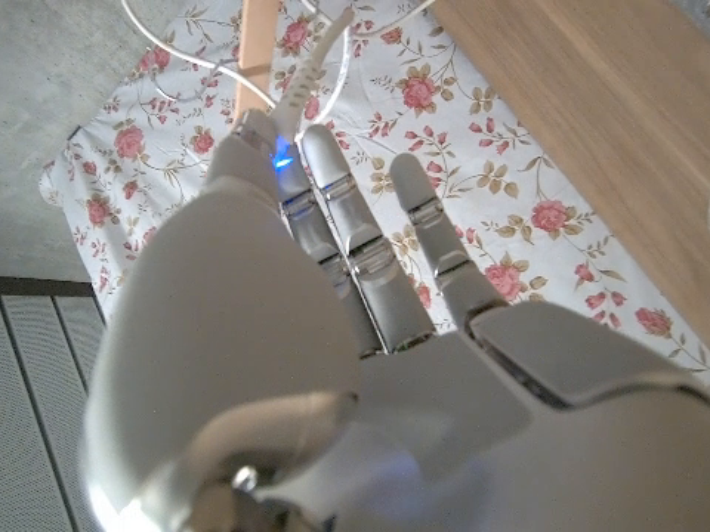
i need the depth for pixel x=59, y=309
Use cm. No need to be exact. Digits only.
129
Camera distance of pixel x=524, y=265? Use cm. No need to be exact. Digits only.
53
Is it pixel x=24, y=206 or pixel x=389, y=46 that's closer to the camera?
pixel x=389, y=46
Range to pixel x=514, y=284? Use cm. No need to be exact. Digits only.
53
What's the depth of pixel x=76, y=175 in this frame? Use cm. No need to be exact. Digits only.
75
